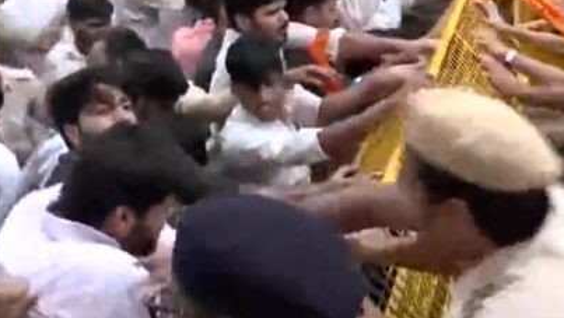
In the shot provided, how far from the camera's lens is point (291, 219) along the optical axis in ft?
7.21

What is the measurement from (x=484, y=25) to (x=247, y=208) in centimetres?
418

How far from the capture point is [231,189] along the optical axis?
3826mm

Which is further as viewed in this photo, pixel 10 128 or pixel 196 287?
pixel 10 128

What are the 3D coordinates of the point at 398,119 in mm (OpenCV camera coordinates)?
(354, -119, 4661)

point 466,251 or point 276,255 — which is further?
point 466,251

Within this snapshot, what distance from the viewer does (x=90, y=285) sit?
317 centimetres

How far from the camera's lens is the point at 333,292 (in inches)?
84.6

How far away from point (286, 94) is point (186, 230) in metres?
3.16

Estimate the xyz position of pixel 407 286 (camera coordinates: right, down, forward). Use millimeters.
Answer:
(332, 335, 4025)

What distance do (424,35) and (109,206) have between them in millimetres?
3502

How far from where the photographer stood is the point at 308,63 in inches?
243

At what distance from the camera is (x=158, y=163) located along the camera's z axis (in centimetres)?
339

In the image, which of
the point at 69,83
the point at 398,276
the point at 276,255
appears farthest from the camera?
the point at 69,83

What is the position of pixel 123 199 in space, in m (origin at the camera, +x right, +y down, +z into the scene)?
(-0.35, 0.09, 3.35)

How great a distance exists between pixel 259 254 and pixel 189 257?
11 centimetres

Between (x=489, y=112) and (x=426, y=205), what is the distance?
21cm

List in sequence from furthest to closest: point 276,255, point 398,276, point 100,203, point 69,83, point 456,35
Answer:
1. point 456,35
2. point 69,83
3. point 398,276
4. point 100,203
5. point 276,255

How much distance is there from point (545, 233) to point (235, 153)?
2.40 meters

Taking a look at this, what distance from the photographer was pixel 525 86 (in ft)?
18.4

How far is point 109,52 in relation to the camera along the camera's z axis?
238 inches

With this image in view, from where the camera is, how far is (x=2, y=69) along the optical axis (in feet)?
23.0

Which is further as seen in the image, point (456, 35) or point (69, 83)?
point (456, 35)
